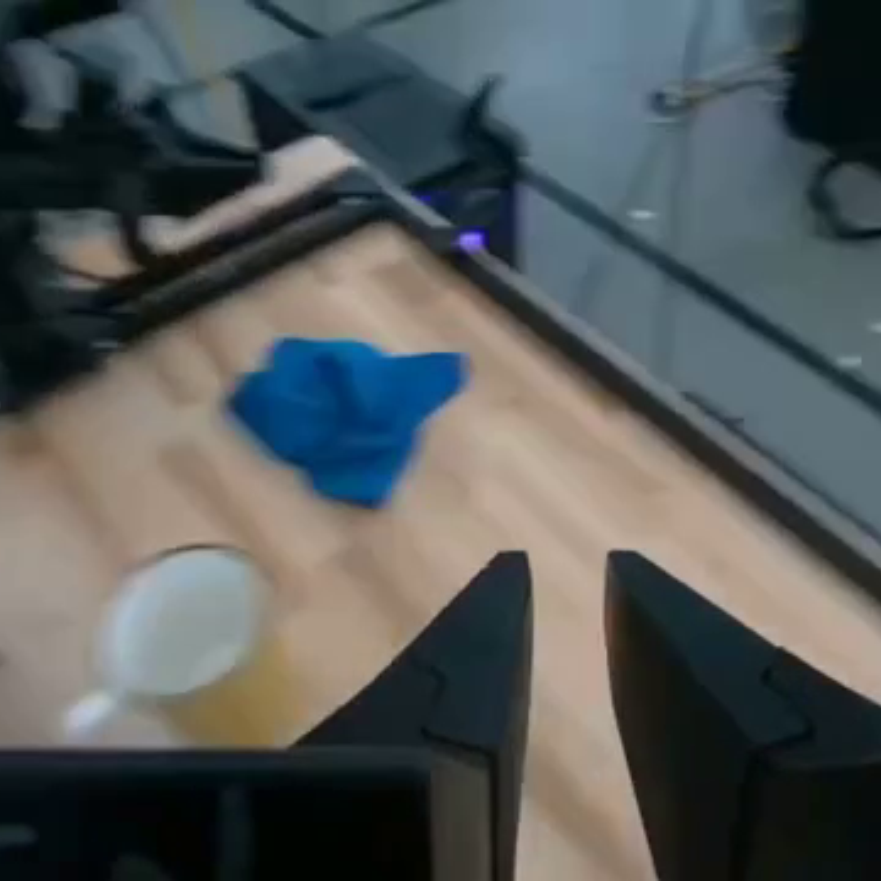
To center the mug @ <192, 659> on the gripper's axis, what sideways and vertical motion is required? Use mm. left: 180 mm and down: 204 mm
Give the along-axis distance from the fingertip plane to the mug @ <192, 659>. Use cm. 26.3 cm
